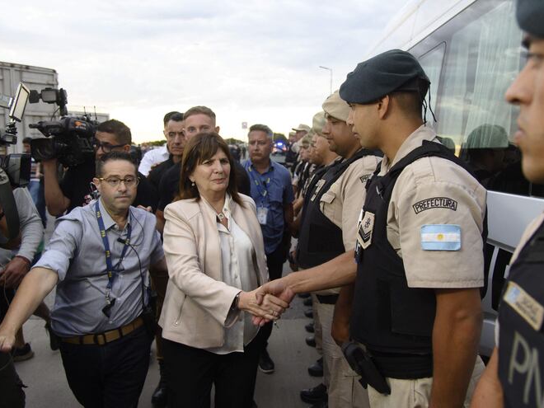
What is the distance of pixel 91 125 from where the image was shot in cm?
350

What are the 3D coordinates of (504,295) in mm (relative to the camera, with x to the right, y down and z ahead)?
(484, 191, 902)

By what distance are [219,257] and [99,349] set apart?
84cm

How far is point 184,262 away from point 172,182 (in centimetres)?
157

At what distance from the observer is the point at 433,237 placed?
4.64ft

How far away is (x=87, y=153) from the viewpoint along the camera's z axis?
11.4 ft

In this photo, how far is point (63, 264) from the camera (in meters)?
2.17

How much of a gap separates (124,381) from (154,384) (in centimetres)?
134

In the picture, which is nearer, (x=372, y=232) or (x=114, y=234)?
(x=372, y=232)

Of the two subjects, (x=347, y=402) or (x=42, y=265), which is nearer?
(x=42, y=265)

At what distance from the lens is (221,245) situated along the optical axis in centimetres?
240

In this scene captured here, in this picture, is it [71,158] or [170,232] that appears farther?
[71,158]

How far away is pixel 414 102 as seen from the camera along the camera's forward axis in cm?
176

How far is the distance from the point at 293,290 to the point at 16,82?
803cm

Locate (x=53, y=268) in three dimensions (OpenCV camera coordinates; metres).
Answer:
(-1.03, 0.30, 2.10)

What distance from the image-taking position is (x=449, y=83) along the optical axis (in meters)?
3.19

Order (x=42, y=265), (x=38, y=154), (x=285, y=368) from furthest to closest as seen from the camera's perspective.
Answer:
(x=285, y=368) > (x=38, y=154) > (x=42, y=265)

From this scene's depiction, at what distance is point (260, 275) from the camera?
8.31ft

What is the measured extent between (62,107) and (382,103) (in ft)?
10.1

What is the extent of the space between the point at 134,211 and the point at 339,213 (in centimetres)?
126

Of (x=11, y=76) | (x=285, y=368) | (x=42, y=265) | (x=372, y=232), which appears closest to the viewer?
(x=372, y=232)

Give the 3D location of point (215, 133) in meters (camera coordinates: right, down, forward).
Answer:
(-0.34, -0.42, 2.67)

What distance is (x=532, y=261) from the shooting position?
0.83 metres
